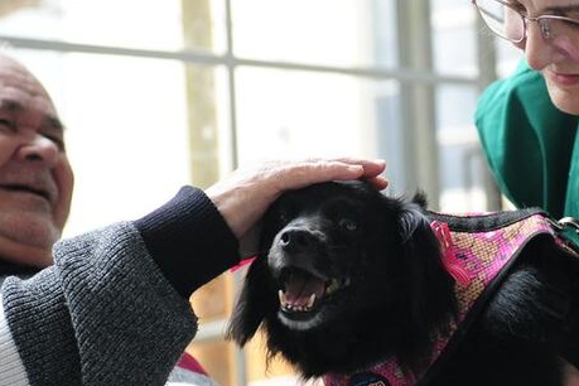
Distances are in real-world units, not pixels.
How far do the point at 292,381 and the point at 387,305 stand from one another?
648mm

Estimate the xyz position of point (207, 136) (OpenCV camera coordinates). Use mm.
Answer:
(-176, -121, 2619)

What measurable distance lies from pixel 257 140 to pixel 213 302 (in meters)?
0.40

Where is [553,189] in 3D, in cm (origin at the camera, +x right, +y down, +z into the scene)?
(33, 0, 148)

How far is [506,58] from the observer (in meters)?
3.28

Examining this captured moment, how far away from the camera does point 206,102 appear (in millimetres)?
2627

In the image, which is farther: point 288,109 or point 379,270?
point 288,109

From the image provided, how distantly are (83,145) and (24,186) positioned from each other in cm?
89

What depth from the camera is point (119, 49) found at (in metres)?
2.50

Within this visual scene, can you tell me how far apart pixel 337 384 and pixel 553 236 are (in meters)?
0.30

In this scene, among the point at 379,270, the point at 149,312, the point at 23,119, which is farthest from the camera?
the point at 23,119

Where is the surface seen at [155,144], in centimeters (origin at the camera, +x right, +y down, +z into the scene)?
(-28, -10, 258)

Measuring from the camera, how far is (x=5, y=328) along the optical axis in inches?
45.0

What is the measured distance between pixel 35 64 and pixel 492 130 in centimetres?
119

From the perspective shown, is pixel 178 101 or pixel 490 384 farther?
pixel 178 101

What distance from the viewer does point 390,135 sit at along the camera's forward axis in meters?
2.97

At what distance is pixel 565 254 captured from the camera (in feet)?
4.17

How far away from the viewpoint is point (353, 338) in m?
1.34

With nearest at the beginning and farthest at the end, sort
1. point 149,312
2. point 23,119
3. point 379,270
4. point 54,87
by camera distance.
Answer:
point 149,312 < point 379,270 < point 23,119 < point 54,87

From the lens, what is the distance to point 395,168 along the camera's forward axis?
9.79 ft

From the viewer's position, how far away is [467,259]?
1324mm

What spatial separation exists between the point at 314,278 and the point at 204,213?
162mm

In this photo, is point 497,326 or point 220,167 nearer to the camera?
point 497,326
